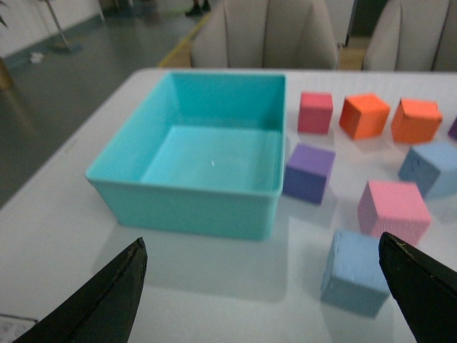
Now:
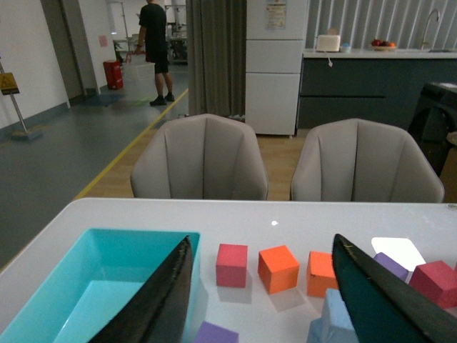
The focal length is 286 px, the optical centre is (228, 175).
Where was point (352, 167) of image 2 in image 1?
[436, 42]
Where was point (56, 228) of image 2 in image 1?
[128, 91]
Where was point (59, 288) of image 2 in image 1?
[151, 119]
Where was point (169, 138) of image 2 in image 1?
[228, 11]
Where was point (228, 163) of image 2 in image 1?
[292, 39]
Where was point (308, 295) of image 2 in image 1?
[394, 142]
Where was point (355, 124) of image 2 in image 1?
out of view
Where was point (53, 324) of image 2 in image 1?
[149, 151]
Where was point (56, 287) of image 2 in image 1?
[148, 117]
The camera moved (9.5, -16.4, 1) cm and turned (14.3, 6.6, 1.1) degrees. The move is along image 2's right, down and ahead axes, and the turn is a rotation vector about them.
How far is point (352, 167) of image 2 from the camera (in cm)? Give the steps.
In image 1: (436, 42)
Lens distortion: small
Corrected for the turn = (436, 42) rotated by (-14.3, -6.6, -1.1) degrees = (375, 124)
Shift in y = 124 - 167 = -43 px
Pixels from centre = 124 - 175 = -51 px
Depth = (focal length * move down - pixels from centre * move ahead) / shift = (286 * (-16.4) - (-51) * 1) / (-43) = (-4690.4 - (-51)) / (-43) = -4639.4 / (-43) = 107.9 cm
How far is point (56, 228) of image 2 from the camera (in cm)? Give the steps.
In image 1: (128, 91)
Lens distortion: small
Corrected for the turn = (128, 91) rotated by (-14.3, -6.6, -1.1) degrees = (93, 165)
Shift in y = 165 - 228 = -63 px
Pixels from centre = 165 - 175 = -10 px
Depth = (focal length * move down - pixels from centre * move ahead) / shift = (286 * (-16.4) - (-10) * 1) / (-63) = (-4690.4 - (-10)) / (-63) = -4680.4 / (-63) = 74.3 cm
